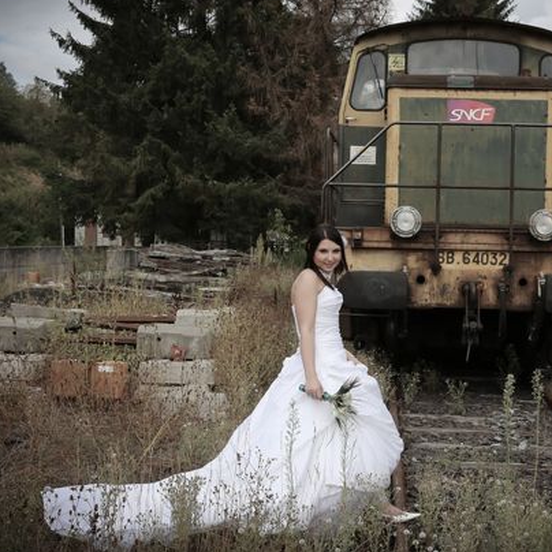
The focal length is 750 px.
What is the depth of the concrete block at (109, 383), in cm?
548.4
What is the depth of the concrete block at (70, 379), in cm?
548.8
